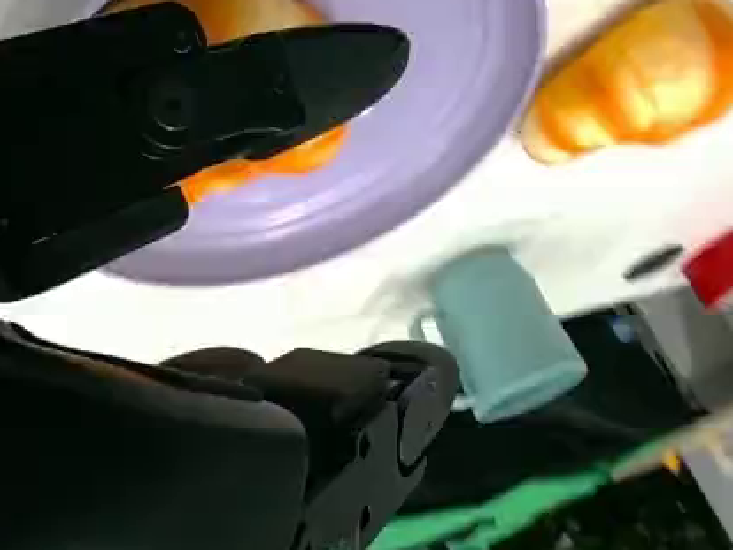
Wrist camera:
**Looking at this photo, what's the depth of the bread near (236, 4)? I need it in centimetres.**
18.8 cm.

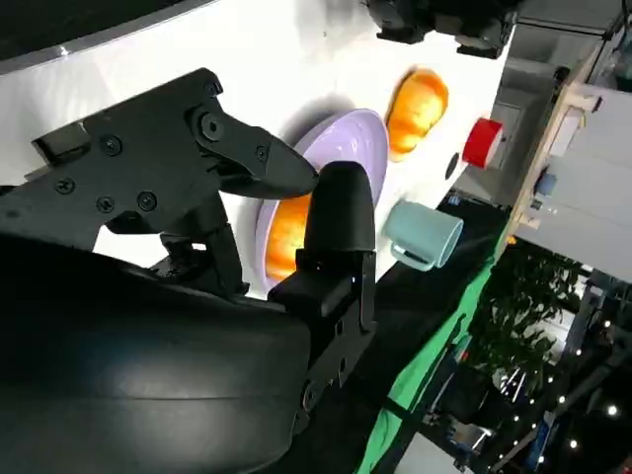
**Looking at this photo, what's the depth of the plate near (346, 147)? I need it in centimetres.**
37.2 cm.

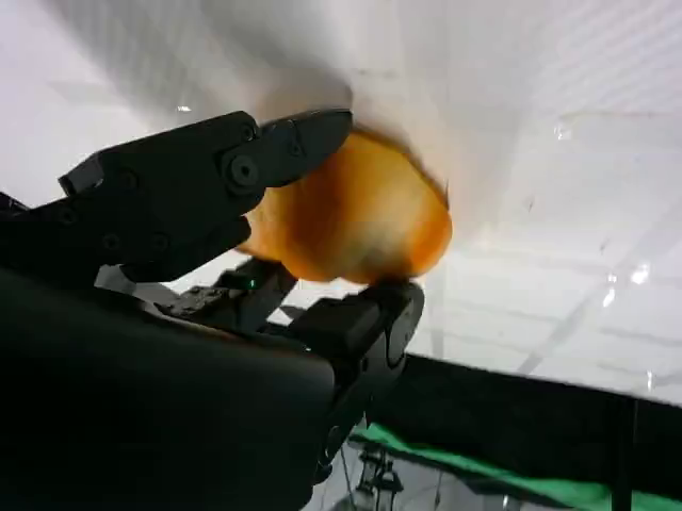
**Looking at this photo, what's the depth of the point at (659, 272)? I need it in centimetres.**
17.3 cm.

